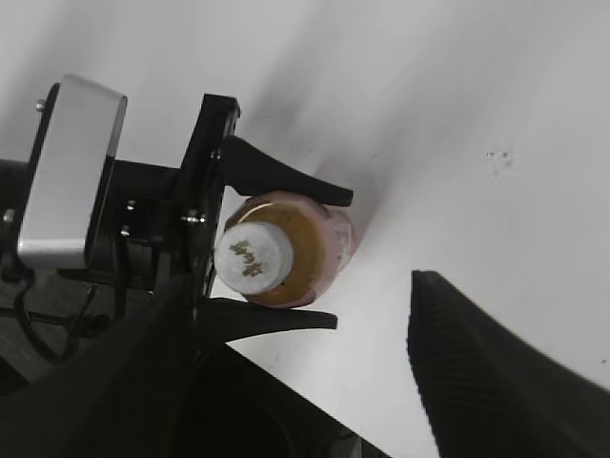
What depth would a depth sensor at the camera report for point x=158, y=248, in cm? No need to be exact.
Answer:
About 21 cm.
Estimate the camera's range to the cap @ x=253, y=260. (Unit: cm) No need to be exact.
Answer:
About 18 cm.
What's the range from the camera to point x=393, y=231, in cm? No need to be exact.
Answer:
About 39 cm.
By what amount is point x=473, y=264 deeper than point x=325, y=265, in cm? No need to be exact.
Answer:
About 15 cm.
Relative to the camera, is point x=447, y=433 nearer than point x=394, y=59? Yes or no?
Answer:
Yes.
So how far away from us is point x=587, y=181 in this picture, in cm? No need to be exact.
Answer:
About 36 cm.
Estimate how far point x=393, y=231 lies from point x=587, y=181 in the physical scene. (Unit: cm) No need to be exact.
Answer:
About 15 cm.
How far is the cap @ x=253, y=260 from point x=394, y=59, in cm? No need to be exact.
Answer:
About 27 cm.
